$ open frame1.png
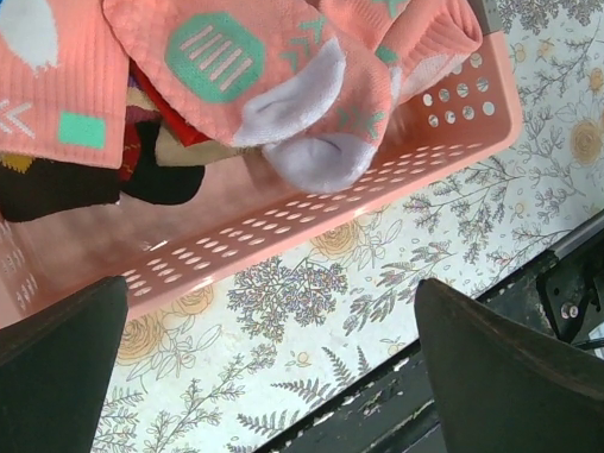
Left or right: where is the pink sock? Left
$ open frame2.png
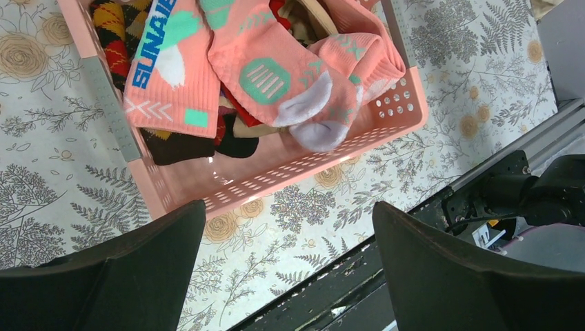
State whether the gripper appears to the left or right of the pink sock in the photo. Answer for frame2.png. Right
